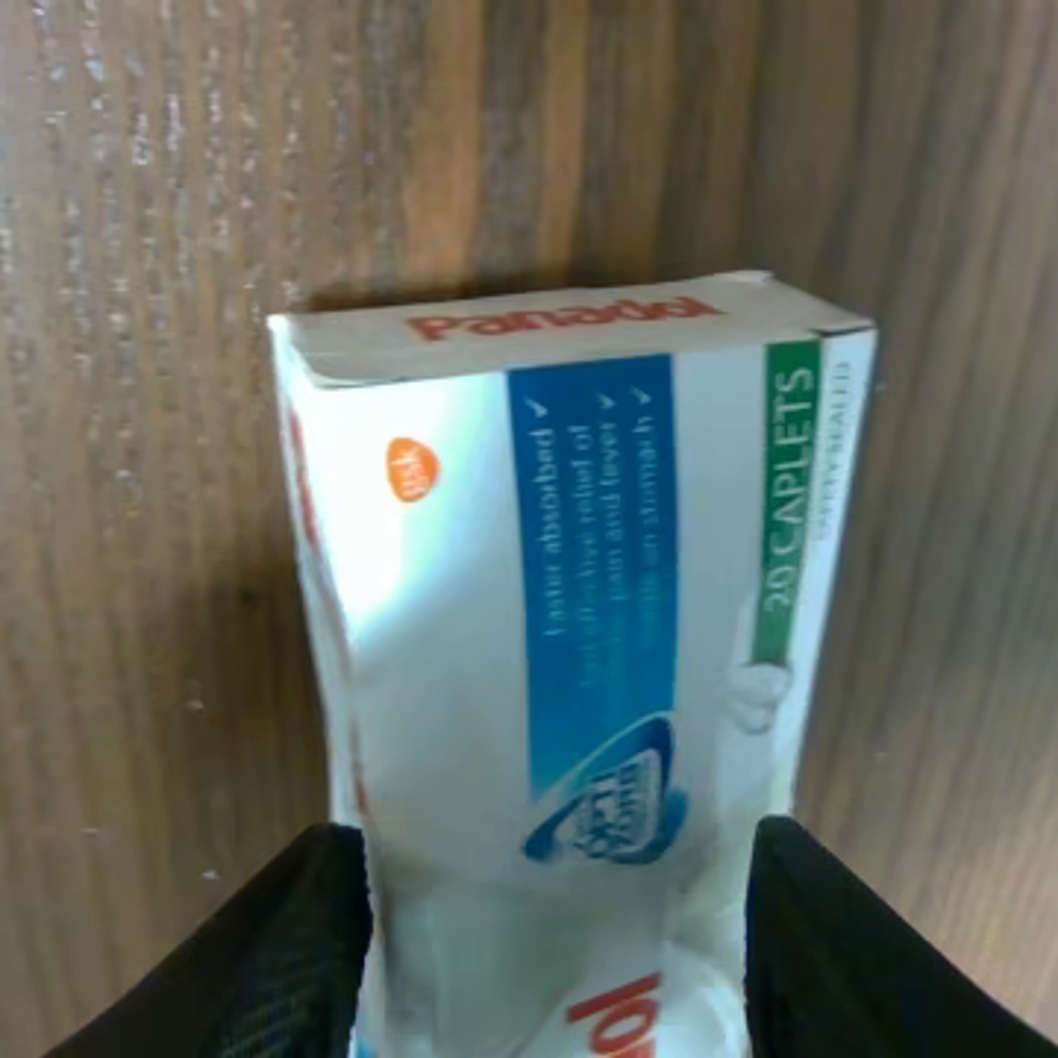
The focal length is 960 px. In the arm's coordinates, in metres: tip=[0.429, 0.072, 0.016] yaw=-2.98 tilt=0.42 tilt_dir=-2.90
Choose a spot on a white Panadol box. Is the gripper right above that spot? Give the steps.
White Panadol box: pixel (568, 454)
Going straight down, the gripper lands at: (523, 868)
Error right in the picture ≈ 0.004 m
Error up in the picture ≈ 0.043 m
Picture right, in the arm's axes = (cos(yaw), sin(yaw)) = (cos(-2.98), sin(-2.98)) = (-0.987, -0.161)
Picture up, in the arm's axes = (-sin(yaw), cos(yaw)) = (0.161, -0.987)
Move = error right × picture right + error up × picture up = 0.004 × (-0.987, -0.161) + 0.043 × (0.161, -0.987) = (0.003, -0.043) m
New position = tip + move = (0.429, 0.072) + (0.003, -0.043) = (0.432, 0.029) m
Length of the move = √(0.003² + (-0.043)²) = 0.043 m
Lined up (within 0.02 m)? 0.043 ≥ 0.02, so no
